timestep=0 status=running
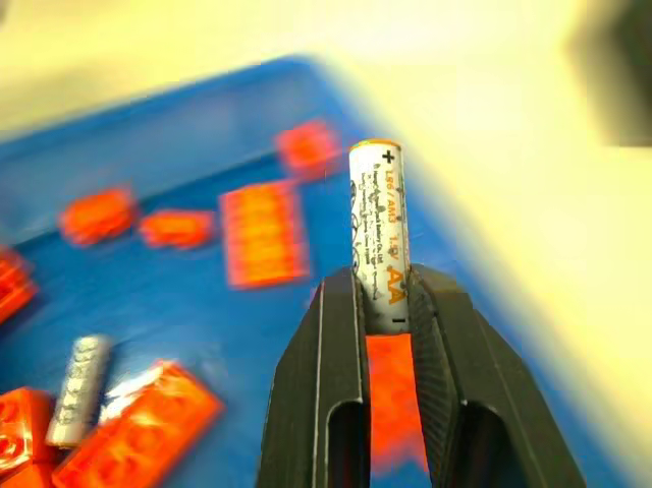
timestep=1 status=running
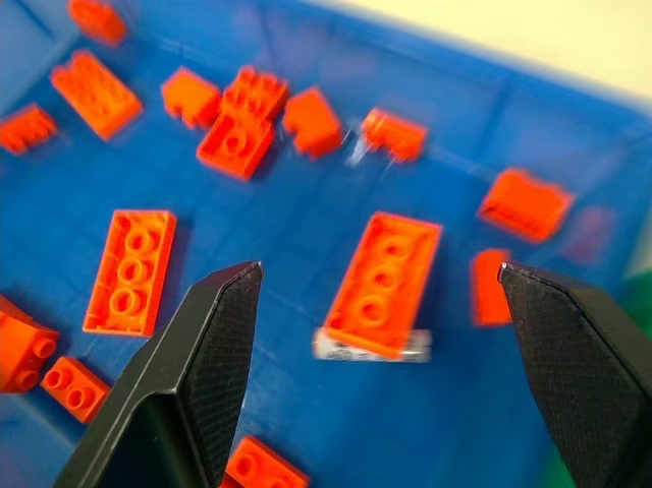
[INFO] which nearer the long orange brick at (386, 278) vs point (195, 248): long orange brick at (386, 278)
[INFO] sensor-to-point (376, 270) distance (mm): 169
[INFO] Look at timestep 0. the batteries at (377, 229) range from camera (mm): 94
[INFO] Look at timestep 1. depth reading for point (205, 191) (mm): 218
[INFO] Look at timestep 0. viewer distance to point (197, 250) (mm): 224
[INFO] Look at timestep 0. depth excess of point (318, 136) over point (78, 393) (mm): 77
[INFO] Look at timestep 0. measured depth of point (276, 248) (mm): 215
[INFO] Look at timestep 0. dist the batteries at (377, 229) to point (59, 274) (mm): 204
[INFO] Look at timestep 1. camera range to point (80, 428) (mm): 177
